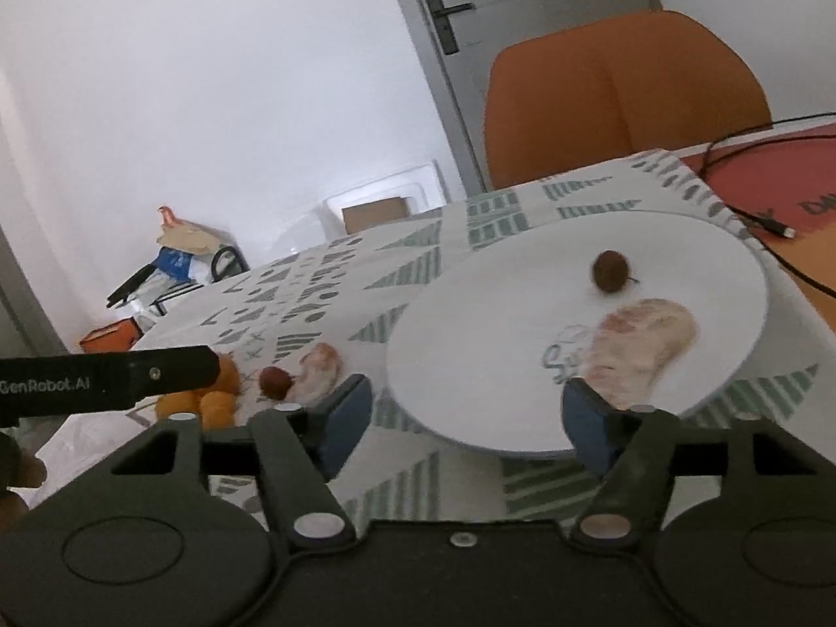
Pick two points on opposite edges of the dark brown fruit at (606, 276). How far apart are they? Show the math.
True size ≈ 2.5 cm
Endpoints: (596, 286), (625, 258)
Apparent size = sqrt((625 - 596)^2 + (286 - 258)^2) = 40 px
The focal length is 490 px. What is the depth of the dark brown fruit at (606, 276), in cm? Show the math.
Distance from the camera = focal length * true size / apparent size = 490 * 2.5 / 40 = 30.6 cm
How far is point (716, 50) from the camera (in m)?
0.660
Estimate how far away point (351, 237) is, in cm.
58.8
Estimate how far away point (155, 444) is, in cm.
7.3
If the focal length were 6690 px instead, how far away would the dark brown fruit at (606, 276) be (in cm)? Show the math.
Distance from the camera = focal length * true size / apparent size = 6690 * 2.5 / 40 = 418.1 cm
